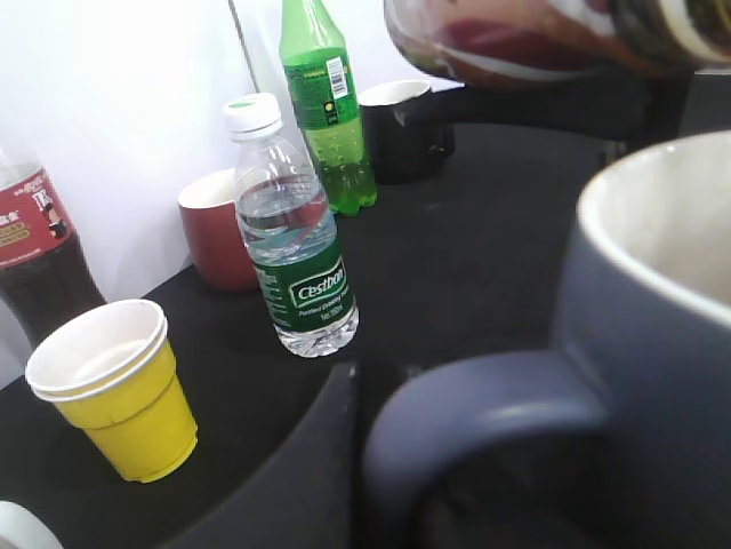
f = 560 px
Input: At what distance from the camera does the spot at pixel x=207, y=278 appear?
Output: 46.2 cm
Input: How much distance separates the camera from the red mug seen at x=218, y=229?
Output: 43.6 cm
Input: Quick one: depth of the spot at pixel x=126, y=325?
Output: 32.0 cm
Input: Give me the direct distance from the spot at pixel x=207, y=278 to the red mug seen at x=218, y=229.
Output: 5.0 cm
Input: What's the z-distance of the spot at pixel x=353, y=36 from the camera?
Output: 67.0 cm
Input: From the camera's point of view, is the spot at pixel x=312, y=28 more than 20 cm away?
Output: Yes
